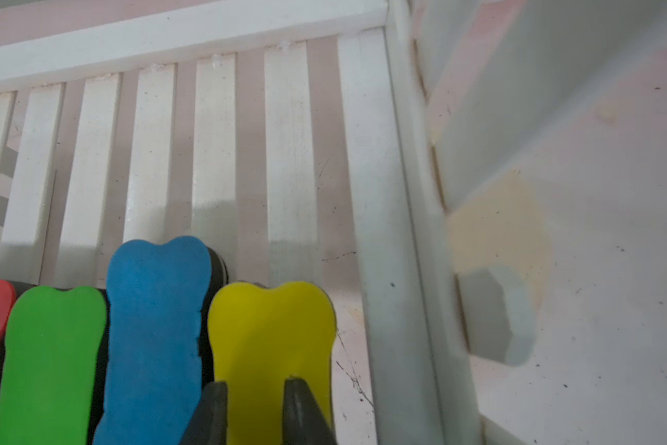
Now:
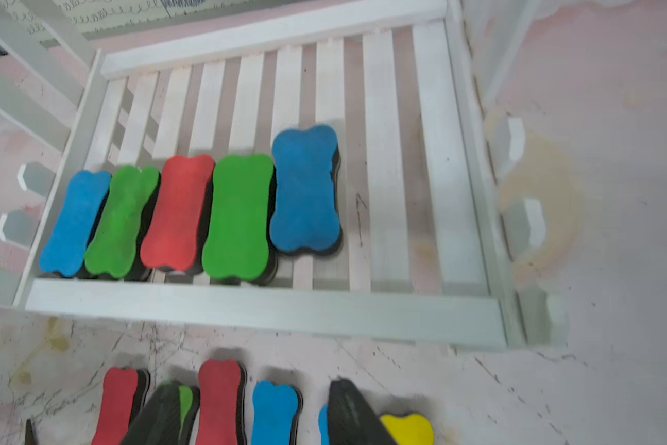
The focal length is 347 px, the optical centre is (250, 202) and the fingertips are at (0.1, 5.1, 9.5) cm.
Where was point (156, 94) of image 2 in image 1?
out of view
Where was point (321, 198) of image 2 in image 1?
[180, 392]
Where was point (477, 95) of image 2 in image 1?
[437, 180]
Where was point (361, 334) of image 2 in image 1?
out of view
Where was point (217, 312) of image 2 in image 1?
out of view
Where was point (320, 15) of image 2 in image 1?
[199, 16]
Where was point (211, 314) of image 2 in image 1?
out of view
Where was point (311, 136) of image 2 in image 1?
[171, 257]
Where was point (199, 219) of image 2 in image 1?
out of view
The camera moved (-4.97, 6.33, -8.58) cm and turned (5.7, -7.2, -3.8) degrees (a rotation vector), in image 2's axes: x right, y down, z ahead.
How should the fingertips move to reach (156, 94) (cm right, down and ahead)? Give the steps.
Same point in image 1: out of view, so can't triangulate
Estimated depth ≈ 29.8 cm
Right of the camera ≈ -8.0 cm
Down from the camera ≈ -8.6 cm
From the fingertips = (right, down, depth) - fingertips = (-8.0, -8.6, 29.8) - (0.1, 5.1, 9.5) = (-8.1, -13.7, 20.3) cm
Between the fingers? no
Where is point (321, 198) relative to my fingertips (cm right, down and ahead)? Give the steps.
Same point in image 1: (180, 392)
Lens distortion: small
With the camera's turn undone = (180, 392) rotated by (-5.7, 7.2, 3.8) degrees = (208, 431)
Disparity in y = 431 - 198 = 233 px
Pixels from centre = 431 - 202 = 229 px
Depth = (focal length × move down - pixels from centre × move ahead) / disparity = (347 × 6.33 - 229 × (-8.58)) / 233 = (2196.51 - (-1964.82)) / 233 = 4161.33 / 233 = 17.9 cm
Right of the camera = (x - centre x) × depth / focal length = (321 - 250) × 17.9 / 347 = 3.7 cm
Down from the camera = (y - centre y) × depth / focal length = (198 - 202) × 17.9 / 347 = -0.2 cm
From the fingertips = (right, down, depth) - fingertips = (3.7, -0.2, 17.9) - (0.1, 5.1, 9.5) = (3.6, -5.3, 8.4) cm
Between the fingers? no
